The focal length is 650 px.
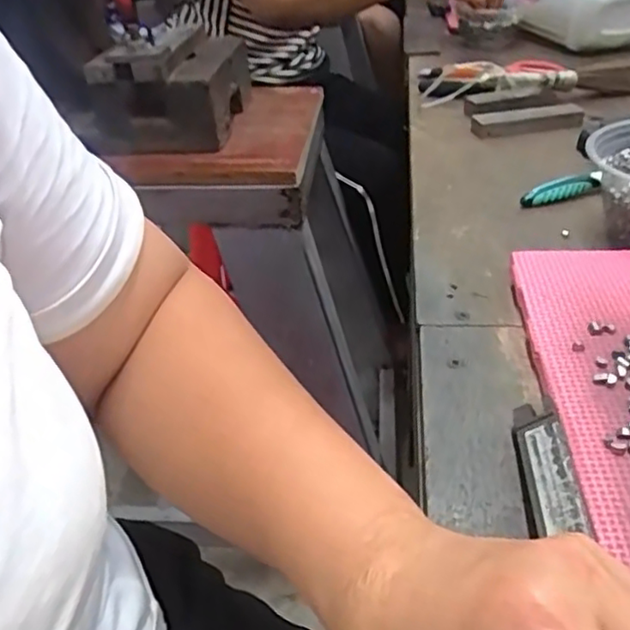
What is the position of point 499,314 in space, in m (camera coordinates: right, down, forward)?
(0.110, 0.000, 0.384)

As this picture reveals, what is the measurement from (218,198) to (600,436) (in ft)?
1.68

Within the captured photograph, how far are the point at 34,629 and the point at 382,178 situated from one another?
2.800ft

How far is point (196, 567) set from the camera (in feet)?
1.28

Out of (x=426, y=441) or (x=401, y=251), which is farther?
(x=401, y=251)

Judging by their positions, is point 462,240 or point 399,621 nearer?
point 399,621

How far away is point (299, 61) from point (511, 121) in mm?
650

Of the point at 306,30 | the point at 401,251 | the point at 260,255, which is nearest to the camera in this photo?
the point at 260,255

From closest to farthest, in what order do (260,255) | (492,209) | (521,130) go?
(492,209), (521,130), (260,255)

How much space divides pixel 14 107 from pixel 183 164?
0.47 meters

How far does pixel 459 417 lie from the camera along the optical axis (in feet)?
1.05

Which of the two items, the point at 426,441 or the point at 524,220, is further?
the point at 524,220

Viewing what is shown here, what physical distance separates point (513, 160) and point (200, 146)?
1.091 feet

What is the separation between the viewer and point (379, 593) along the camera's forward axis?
0.20 m

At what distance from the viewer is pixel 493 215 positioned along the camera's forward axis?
1.653 feet

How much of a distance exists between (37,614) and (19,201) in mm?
137

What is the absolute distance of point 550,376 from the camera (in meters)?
0.32

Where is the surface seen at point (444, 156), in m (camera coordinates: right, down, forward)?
(0.118, -0.144, 0.589)

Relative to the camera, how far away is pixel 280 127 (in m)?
0.81

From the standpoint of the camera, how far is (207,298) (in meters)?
0.34

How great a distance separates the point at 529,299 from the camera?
0.37m

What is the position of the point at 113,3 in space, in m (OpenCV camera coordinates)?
(-0.202, -0.314, 0.670)

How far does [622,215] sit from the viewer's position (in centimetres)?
42.5
